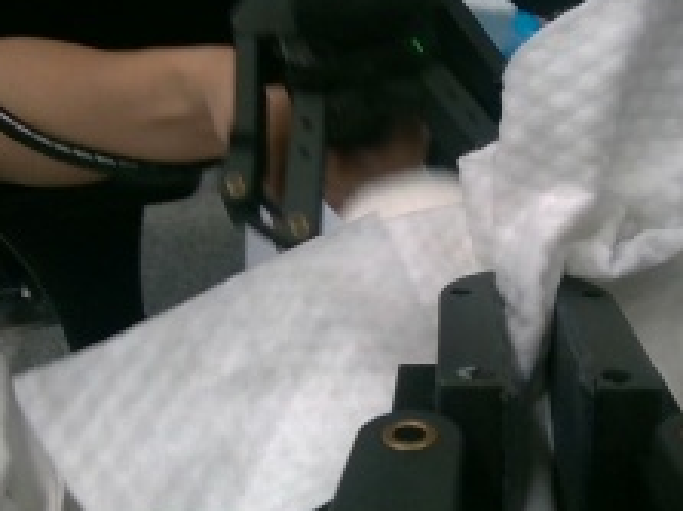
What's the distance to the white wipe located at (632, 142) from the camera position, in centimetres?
10.8 centimetres
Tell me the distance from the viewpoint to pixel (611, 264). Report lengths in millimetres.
108 millimetres
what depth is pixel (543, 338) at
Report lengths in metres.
0.103 metres
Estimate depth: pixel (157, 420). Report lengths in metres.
0.126 metres
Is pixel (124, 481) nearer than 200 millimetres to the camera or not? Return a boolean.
True
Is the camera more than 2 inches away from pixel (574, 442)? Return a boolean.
True
